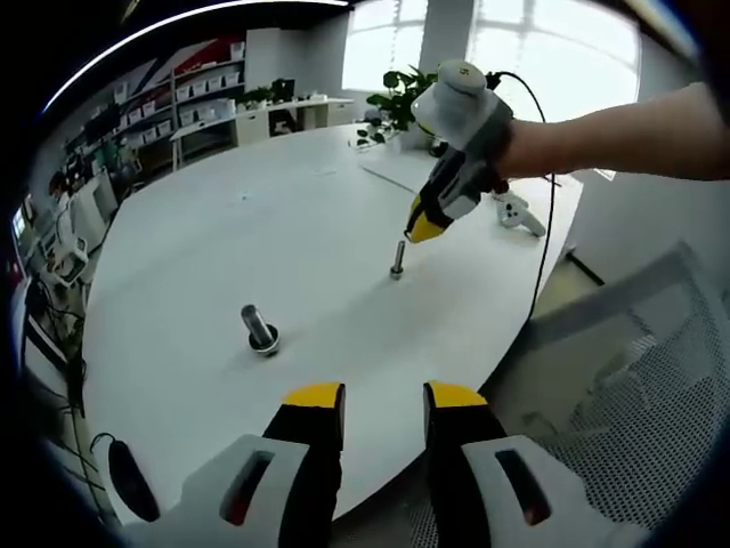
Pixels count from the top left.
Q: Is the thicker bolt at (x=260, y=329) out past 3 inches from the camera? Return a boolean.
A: true
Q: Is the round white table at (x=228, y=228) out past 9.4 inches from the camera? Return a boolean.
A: true
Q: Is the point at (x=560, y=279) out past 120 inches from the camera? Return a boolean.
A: false
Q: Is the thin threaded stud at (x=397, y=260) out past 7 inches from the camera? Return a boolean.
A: true
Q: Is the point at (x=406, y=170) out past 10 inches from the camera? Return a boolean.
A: true
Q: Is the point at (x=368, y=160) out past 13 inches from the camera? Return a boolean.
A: true
